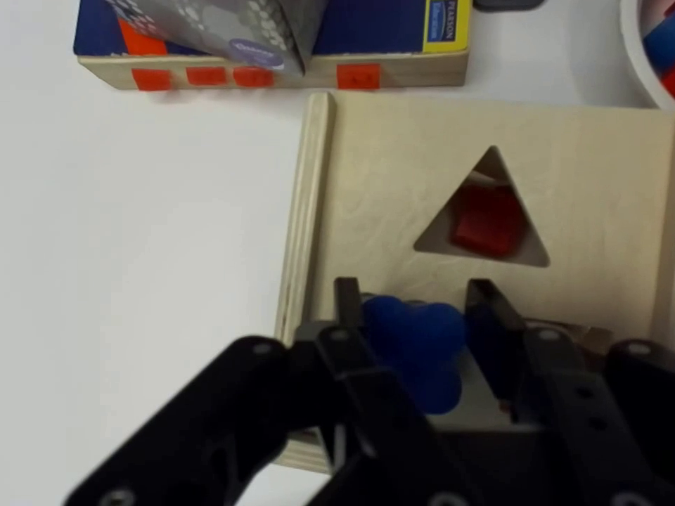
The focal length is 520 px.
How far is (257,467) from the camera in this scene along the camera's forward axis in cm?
11.4

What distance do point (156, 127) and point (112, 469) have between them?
318 mm

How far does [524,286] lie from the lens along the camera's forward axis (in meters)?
0.194

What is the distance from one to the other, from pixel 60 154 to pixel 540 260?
0.339 meters

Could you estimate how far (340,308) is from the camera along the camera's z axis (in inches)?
5.66

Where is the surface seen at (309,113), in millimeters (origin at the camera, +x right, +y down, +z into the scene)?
(-11, -54, 200)

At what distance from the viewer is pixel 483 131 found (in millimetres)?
198

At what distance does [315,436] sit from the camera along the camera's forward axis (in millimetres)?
199

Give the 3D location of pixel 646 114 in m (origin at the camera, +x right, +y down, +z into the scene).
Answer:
(0.110, -0.049, 0.189)

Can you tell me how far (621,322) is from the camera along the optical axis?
0.187 meters

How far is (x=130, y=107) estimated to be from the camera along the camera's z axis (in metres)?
0.365

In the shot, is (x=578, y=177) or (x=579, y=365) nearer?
(x=579, y=365)

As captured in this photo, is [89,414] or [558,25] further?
[89,414]

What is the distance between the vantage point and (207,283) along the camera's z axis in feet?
1.147

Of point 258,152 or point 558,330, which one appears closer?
point 558,330

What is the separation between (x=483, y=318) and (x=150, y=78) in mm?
280

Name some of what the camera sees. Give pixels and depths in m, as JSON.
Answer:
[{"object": "blue block", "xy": [418, 336], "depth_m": 0.163}]

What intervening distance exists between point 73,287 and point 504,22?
0.342 m
